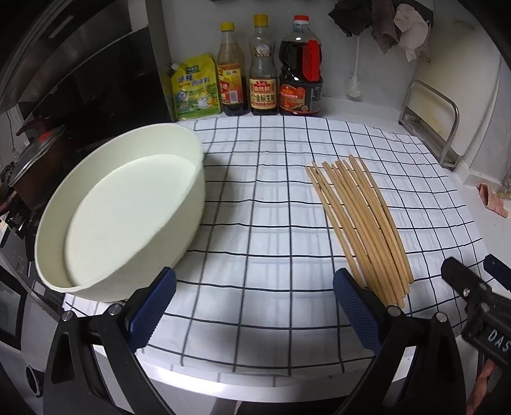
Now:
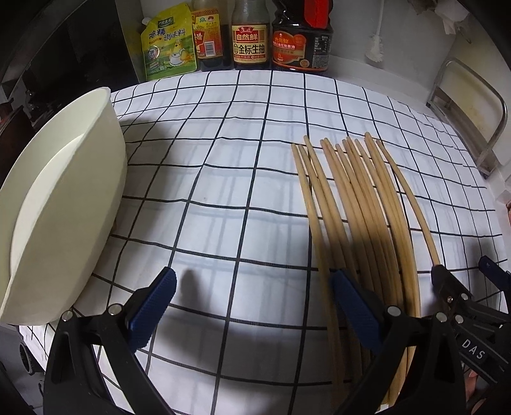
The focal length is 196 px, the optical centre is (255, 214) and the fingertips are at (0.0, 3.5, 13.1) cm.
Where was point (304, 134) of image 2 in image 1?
[312, 160]
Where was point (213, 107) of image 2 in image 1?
[248, 144]
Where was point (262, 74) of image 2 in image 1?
[276, 119]
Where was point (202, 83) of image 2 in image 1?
[233, 125]
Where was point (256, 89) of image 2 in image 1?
[274, 130]
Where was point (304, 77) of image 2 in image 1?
[305, 120]
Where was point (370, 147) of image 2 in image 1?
[353, 163]
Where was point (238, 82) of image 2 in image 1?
[261, 125]
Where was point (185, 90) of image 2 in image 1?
[222, 131]
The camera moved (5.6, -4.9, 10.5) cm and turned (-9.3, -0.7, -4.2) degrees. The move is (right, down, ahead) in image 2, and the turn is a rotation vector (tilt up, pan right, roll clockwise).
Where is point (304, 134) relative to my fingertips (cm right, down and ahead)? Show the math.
Same point in image 1: (312, 160)
Lens distortion: too large to triangulate
Depth by eye ≈ 18.7 cm
Right of the camera ≈ 5.1 cm
Down from the camera ≈ -8.2 cm
From the fingertips = (right, down, depth) − fingertips = (5.1, -8.2, 18.7) − (0.0, 3.5, 13.1) = (5.1, -11.7, 5.6) cm
Would the fingertips close on that exact spot? no
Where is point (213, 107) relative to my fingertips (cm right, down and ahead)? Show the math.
Same point in image 1: (248, 144)
Lens distortion: too large to triangulate
Depth by eye ≈ 21.9 cm
Right of the camera ≈ -5.4 cm
Down from the camera ≈ -13.6 cm
From the fingertips = (right, down, depth) − fingertips = (-5.4, -13.6, 21.9) − (0.0, 3.5, 13.1) = (-5.4, -17.1, 8.8) cm
Would the fingertips close on that exact spot? no
